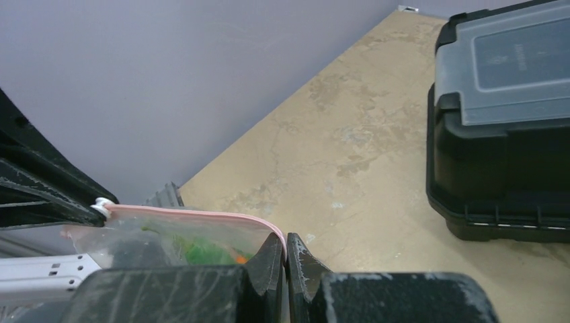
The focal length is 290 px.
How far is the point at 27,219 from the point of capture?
0.655 ft

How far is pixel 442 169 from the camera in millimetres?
272

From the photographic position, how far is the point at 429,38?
24.42 inches

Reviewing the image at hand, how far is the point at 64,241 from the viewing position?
26.32 inches

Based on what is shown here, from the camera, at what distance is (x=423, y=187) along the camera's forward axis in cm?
43.7

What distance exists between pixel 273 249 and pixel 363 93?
555 millimetres

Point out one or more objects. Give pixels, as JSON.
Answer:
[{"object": "zipper", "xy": [188, 214]}]

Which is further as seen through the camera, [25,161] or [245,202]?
[245,202]

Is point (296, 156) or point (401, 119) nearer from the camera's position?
point (401, 119)

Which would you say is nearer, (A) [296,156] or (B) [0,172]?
(B) [0,172]

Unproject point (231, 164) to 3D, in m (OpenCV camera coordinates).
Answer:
(-0.133, -0.002, 0.664)

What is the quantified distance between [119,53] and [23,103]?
0.179 metres

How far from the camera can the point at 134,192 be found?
0.688m

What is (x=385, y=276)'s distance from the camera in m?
0.034

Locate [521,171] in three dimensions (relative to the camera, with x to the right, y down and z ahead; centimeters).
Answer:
(18.9, 0.5, 23.5)

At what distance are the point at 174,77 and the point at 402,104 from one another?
0.455 m

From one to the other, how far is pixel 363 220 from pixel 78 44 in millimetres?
558

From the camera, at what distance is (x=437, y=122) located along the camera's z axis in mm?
260
